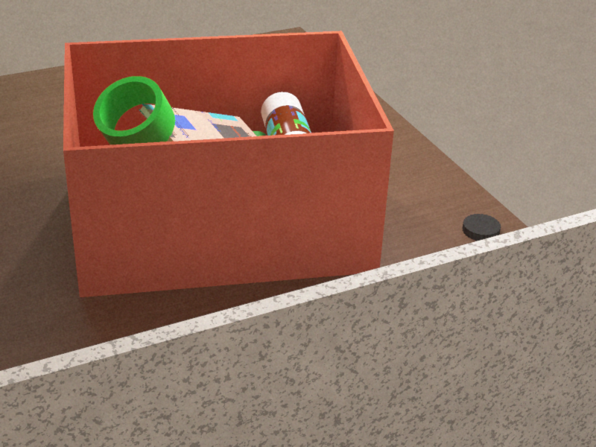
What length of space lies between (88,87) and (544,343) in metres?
0.733

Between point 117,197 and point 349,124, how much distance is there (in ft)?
1.267

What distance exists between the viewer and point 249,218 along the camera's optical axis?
128.2 cm

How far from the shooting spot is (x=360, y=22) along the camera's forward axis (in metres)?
4.362

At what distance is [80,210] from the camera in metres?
1.230

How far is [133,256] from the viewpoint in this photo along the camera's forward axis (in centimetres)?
128.3

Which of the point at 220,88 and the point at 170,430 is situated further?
the point at 220,88

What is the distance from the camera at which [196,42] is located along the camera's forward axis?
1.450 m

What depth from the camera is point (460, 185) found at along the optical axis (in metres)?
1.560

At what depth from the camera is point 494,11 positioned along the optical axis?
4517mm

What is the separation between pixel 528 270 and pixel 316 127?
0.543 m

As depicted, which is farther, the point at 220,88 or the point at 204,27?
the point at 204,27

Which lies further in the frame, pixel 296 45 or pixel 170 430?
pixel 296 45

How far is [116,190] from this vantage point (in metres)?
1.223

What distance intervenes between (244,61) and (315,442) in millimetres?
613

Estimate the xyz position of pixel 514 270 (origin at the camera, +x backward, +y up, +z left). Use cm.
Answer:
(-110.5, -5.2, -23.7)

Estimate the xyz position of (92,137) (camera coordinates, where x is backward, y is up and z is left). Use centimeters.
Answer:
(-150.6, 12.9, 30.8)

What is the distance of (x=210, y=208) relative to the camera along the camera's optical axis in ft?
4.144

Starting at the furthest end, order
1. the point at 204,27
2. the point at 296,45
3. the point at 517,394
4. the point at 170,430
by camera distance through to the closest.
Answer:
the point at 204,27 > the point at 296,45 > the point at 517,394 > the point at 170,430

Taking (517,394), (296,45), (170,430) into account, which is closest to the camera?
(170,430)

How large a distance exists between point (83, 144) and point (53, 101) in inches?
10.45

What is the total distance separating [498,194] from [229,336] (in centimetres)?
241.5

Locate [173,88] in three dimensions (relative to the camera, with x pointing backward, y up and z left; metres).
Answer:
(-1.484, 0.199, 0.184)
